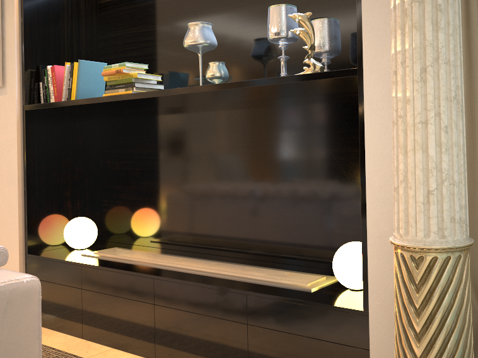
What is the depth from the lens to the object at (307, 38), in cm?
250.0
